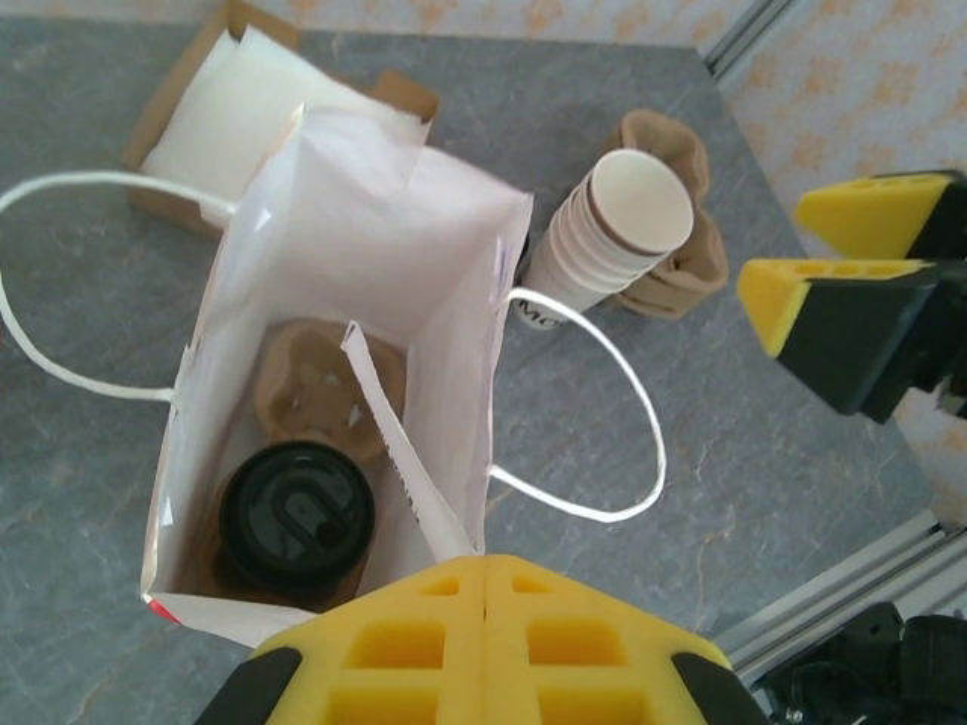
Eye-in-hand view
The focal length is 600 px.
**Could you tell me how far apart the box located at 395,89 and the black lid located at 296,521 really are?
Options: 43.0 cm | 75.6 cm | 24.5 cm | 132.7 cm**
43.0 cm

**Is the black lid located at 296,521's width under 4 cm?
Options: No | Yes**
No

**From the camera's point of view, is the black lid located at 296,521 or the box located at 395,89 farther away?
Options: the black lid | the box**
the box

